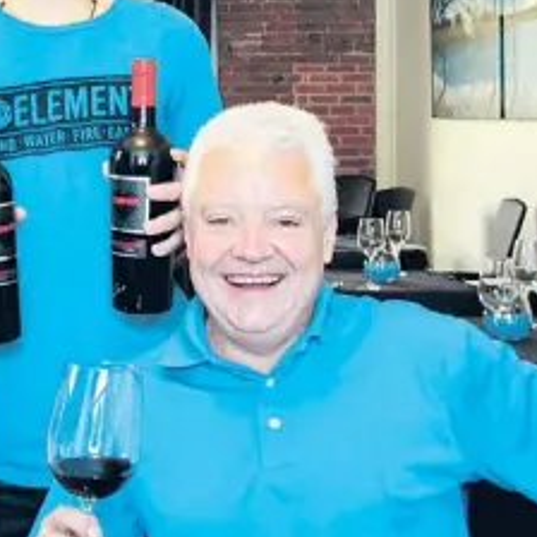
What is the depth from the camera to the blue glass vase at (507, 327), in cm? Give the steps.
Opposite edges: (481, 327), (533, 327)
Actual span across the line of sight ≈ 10.6 cm
Span in pixels = 533 − 481 = 52 px
Focal length ≈ 1300 px
Distance = focal length × actual span ÷ span in pixels = 1300 × 10.6 ÷ 52 = 265.0 cm
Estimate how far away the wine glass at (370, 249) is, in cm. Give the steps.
Opposite edges: (373, 217), (369, 283)
Actual span across the line of sight ≈ 18.8 cm
Span in pixels = √((373 − 369)² + (283 − 217)²) = 66 px
Distance = focal length × actual span ÷ span in pixels = 1300 × 18.8 ÷ 66 = 370.3 cm
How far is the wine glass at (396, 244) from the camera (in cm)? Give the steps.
Opposite edges: (398, 209), (400, 275)
Actual span across the line of sight ≈ 21.1 cm
Span in pixels = √((400 − 398)² + (275 − 209)²) = 66 px
Distance = focal length × actual span ÷ span in pixels = 1300 × 21.1 ÷ 66 = 415.6 cm
